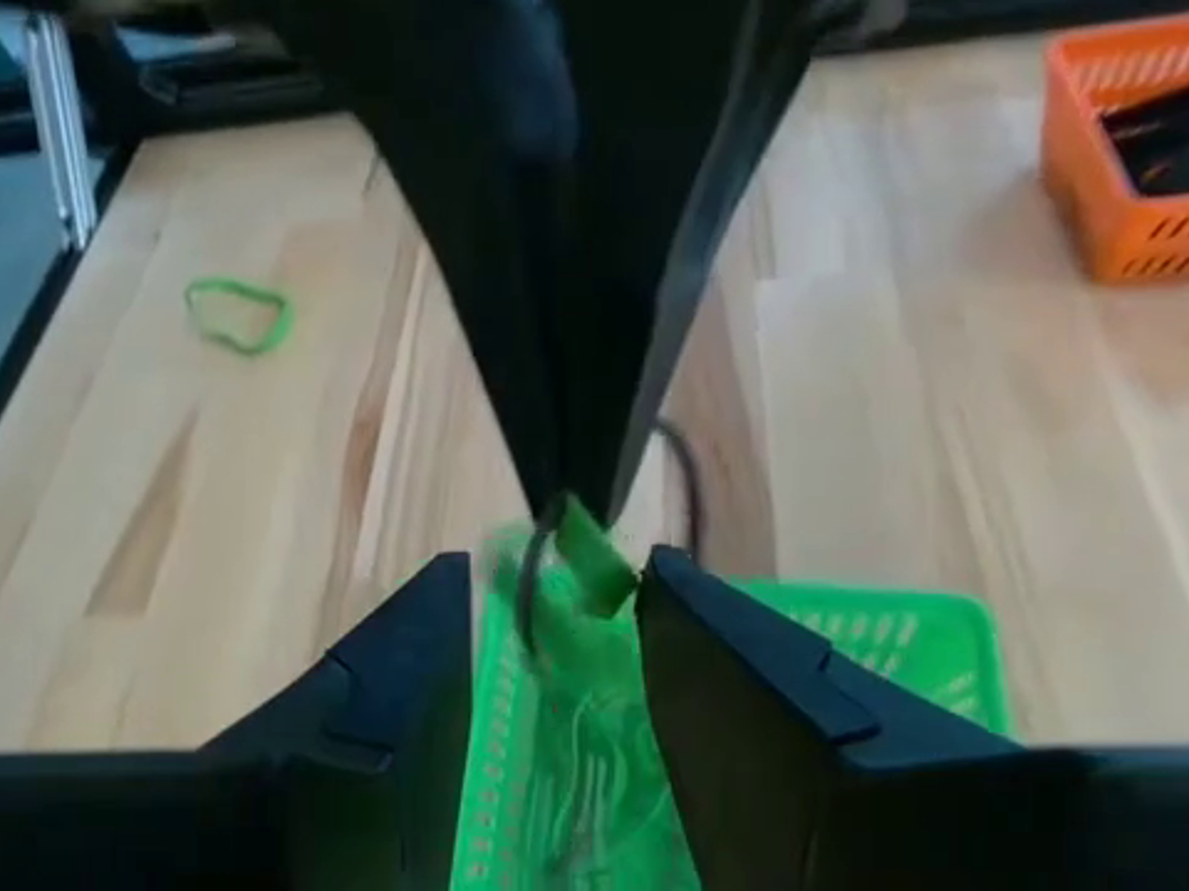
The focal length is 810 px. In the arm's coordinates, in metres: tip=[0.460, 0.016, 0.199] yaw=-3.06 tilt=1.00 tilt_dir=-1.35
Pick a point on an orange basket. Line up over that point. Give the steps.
Orange basket: pixel (1167, 149)
Where the gripper would land: (568, 584)
Gap right in the image: about 0.255 m
Gap up in the image: about 0.259 m
Image right, in the arm's axes = (cos(yaw), sin(yaw)) = (cos(-3.06), sin(-3.06)) = (-0.997, -0.082)
Image up, in the arm's axes = (-sin(yaw), cos(yaw)) = (0.082, -0.997)
Move = gap right * image right + gap up * image up = 0.255 * (-0.997, -0.082) + 0.259 * (0.082, -0.997) = (-0.233, -0.279) m
Target = tip + move = (0.460, 0.016) + (-0.233, -0.279) = (0.227, -0.263) m
Length of the move = sqrt((-0.233)^2 + (-0.279)^2) = 0.363 m
Lined up already (within 0.02 m)? 0.363 >= 0.02, so no
